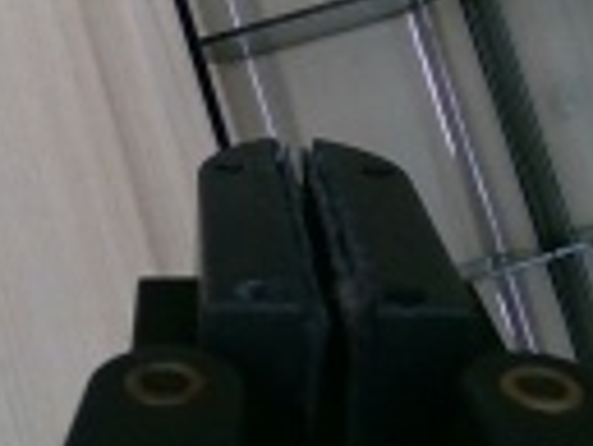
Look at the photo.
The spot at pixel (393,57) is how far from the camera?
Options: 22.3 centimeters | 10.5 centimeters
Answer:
22.3 centimeters
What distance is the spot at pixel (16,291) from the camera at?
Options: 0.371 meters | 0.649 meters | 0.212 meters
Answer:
0.212 meters
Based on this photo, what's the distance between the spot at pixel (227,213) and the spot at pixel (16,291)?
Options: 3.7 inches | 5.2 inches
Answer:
5.2 inches
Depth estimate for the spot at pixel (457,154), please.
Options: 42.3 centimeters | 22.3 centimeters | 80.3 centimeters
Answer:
22.3 centimeters
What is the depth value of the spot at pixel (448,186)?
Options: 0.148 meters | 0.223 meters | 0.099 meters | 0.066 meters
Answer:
0.223 meters
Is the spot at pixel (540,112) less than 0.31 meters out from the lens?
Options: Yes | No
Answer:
Yes
